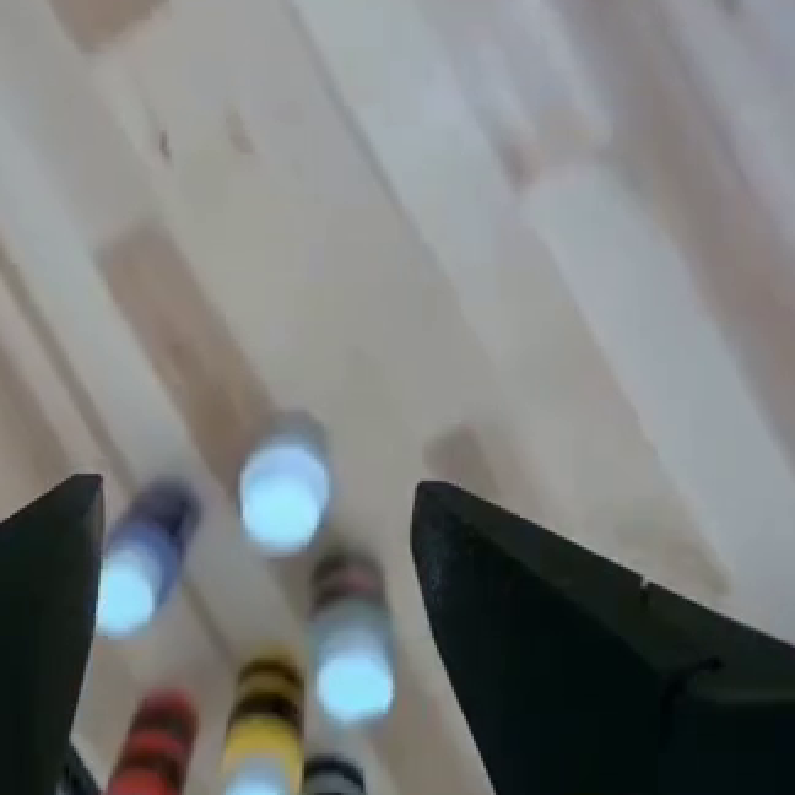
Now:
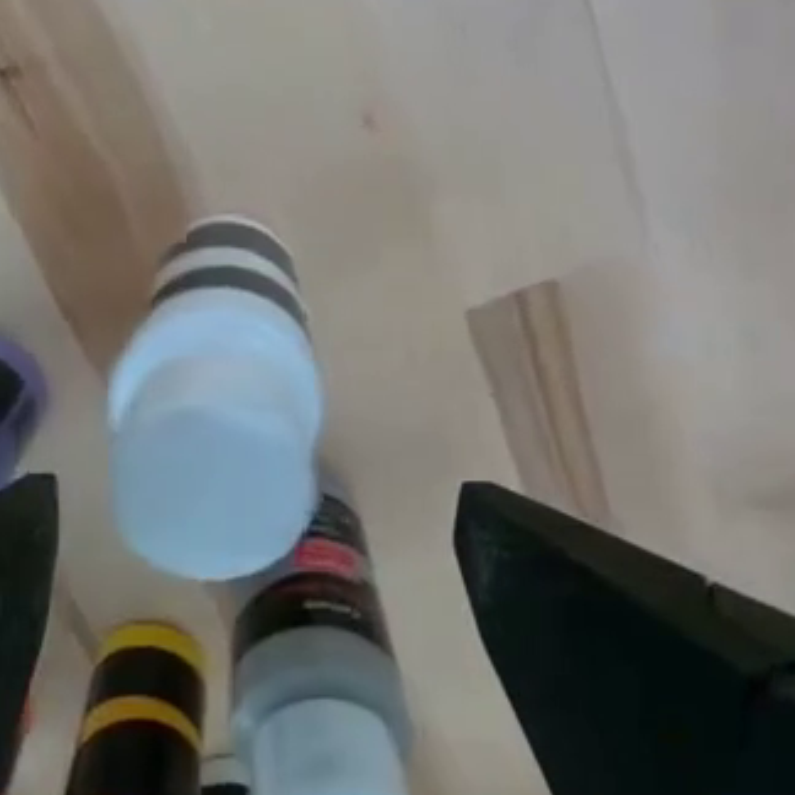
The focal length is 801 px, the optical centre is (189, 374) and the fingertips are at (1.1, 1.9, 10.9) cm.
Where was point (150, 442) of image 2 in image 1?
[253, 522]
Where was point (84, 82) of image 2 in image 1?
[212, 349]
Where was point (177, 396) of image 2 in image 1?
[262, 495]
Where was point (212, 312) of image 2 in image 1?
[278, 452]
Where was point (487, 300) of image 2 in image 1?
[432, 437]
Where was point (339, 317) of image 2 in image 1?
[349, 454]
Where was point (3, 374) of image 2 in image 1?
[178, 501]
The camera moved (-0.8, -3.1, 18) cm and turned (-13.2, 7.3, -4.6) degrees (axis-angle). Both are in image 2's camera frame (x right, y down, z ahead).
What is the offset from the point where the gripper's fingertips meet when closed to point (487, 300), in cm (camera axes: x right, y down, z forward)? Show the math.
In image 1: (432, 437)
Lens distortion: small
Without the rotation = (432, 437) rotated by (13.2, -7.3, 4.6) degrees = (327, 267)
Parallax in x = 327 - 487 = -160 px
Pixels from centre = 327 - 189 = 138 px
Depth = (focal length * move right - pixels from centre * move ahead) / parallax = (801 * (-0.8) - 138 * 18) / (-160) = (-640.8 - 2484) / (-160) = -3124.8 / (-160) = 19.5 cm
Right of the camera = (x - centre x) * depth / focal length = (487 - 189) * 19.5 / 801 = 7.3 cm
Down from the camera = (y - centre y) * depth / focal length = (300 - 374) * 19.5 / 801 = -1.8 cm
Offset = (right, down, depth) - fingertips = (7.3, -1.8, 19.5) - (1.1, 1.9, 10.9) = (6.2, -3.7, 8.6) cm
Would the fingertips close on that exact spot? no
